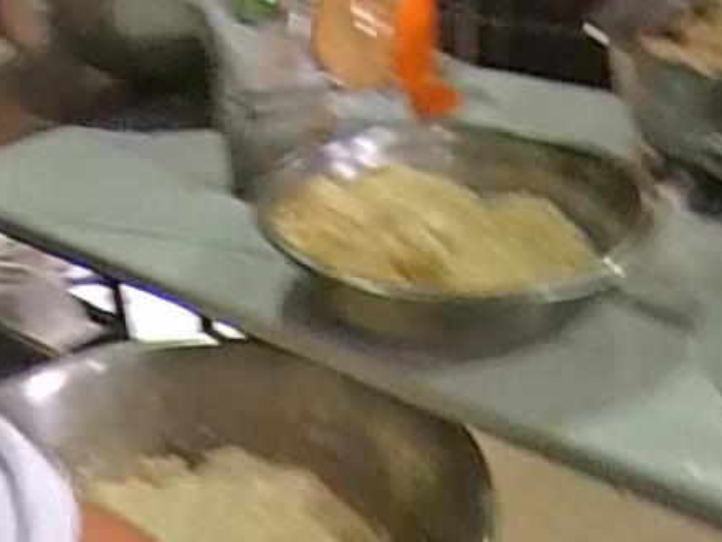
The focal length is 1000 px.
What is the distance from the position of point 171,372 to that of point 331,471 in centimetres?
12.4

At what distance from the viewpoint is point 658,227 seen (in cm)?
56.3

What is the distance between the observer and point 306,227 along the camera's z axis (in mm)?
628

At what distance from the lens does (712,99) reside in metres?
0.72

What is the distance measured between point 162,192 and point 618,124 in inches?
16.95

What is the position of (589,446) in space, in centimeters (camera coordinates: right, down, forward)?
(11.5, 8.9, 50.1)

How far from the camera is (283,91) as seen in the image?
29.78 inches

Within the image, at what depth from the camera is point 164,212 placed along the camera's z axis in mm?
759

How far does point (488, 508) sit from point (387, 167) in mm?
257

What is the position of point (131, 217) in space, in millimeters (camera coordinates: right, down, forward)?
(-171, -40, 750)

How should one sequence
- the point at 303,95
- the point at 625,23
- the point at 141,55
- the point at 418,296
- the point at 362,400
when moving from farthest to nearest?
the point at 141,55, the point at 625,23, the point at 303,95, the point at 362,400, the point at 418,296

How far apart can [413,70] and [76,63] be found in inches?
15.51

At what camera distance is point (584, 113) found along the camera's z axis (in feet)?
3.07

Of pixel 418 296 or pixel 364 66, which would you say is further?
pixel 364 66

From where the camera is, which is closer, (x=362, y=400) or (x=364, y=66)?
(x=362, y=400)

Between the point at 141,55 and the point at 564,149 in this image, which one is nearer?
the point at 564,149

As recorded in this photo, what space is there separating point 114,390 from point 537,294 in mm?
298

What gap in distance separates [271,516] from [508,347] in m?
0.17

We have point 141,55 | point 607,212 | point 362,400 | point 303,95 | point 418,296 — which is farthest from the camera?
point 141,55

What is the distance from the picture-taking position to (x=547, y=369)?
0.56m

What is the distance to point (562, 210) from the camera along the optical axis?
0.69 m

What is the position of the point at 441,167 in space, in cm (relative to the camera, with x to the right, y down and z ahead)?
(5.8, -7.4, 71.1)

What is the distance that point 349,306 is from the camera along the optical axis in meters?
0.57
